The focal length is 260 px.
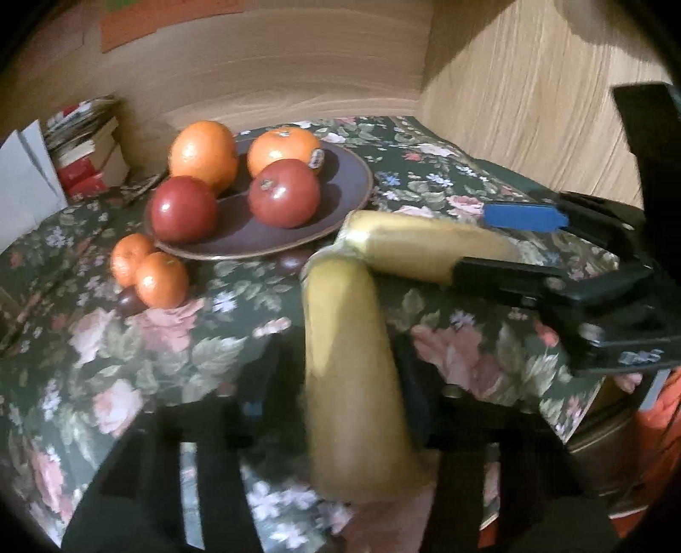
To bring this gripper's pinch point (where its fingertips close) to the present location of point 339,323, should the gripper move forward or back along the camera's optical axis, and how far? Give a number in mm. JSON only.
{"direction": "back", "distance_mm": 30}

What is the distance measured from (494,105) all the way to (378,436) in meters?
0.41

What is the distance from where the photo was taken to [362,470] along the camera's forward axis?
0.06m

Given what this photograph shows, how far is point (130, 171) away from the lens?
277 millimetres

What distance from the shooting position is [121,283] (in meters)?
0.13

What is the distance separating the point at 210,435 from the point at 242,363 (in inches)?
2.56

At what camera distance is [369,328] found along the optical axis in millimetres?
99

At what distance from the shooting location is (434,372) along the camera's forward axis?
83 millimetres

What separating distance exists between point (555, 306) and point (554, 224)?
8.3 cm

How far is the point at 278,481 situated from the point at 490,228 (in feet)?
0.73

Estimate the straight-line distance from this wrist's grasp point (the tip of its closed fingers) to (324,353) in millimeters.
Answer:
38

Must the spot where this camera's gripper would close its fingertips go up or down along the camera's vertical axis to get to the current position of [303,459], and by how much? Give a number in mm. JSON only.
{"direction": "down", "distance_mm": 39}

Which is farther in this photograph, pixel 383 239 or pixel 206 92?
pixel 206 92

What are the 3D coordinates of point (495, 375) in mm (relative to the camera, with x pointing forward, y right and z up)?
(111, 80, -52)

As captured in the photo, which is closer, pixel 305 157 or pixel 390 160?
pixel 305 157

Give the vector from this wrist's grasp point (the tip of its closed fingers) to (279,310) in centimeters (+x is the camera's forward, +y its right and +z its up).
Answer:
(0.9, -3.3, 1.5)

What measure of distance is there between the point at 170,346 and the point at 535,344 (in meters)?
0.21

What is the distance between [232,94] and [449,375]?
0.41m

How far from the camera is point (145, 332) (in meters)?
0.12

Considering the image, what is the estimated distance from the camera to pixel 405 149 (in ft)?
1.00

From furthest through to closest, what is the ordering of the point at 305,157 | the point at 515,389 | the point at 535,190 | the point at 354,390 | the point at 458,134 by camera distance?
the point at 458,134 → the point at 535,190 → the point at 305,157 → the point at 515,389 → the point at 354,390

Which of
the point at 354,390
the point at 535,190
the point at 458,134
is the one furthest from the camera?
the point at 458,134

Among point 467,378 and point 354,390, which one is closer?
point 354,390

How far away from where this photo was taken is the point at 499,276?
0.10 metres

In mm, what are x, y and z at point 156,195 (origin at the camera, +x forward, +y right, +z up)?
(131, -118, 50)

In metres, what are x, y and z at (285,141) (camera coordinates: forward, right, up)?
(0.183, -0.044, 0.105)

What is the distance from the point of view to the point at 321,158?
0.20 metres
